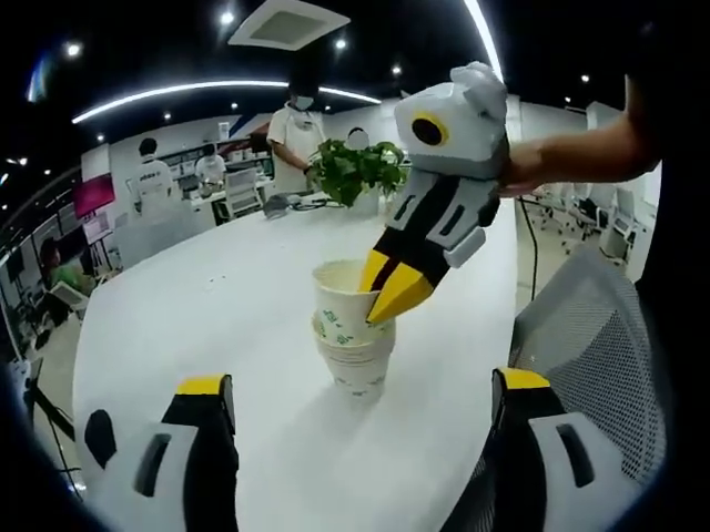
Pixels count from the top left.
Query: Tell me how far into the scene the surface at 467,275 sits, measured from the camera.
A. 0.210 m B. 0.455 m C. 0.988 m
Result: B
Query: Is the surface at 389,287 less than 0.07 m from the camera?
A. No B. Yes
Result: A
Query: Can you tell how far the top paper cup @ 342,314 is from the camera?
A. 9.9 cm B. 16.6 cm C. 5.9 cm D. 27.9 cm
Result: B
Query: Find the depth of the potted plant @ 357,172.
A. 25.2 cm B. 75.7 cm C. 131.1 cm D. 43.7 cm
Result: B
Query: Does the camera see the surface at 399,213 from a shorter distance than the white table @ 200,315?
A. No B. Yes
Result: B
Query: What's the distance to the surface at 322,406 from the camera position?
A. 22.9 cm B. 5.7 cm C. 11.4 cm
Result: A
